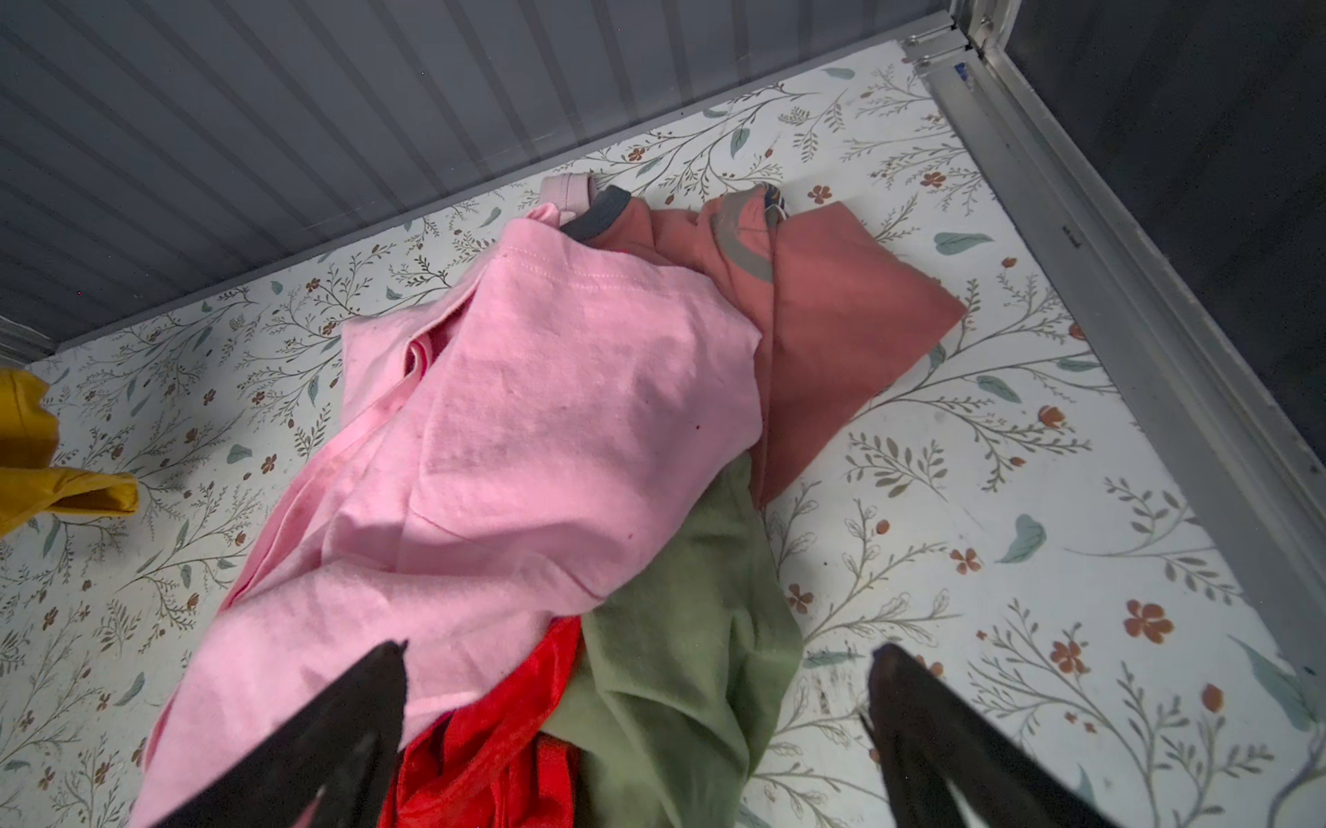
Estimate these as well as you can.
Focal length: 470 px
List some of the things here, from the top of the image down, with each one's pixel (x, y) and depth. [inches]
- red cloth: [840, 318], 10.9 in
- pink cloth: [516, 446], 7.5 in
- olive green cloth: [672, 702], 7.0 in
- red cloth: [487, 763], 6.9 in

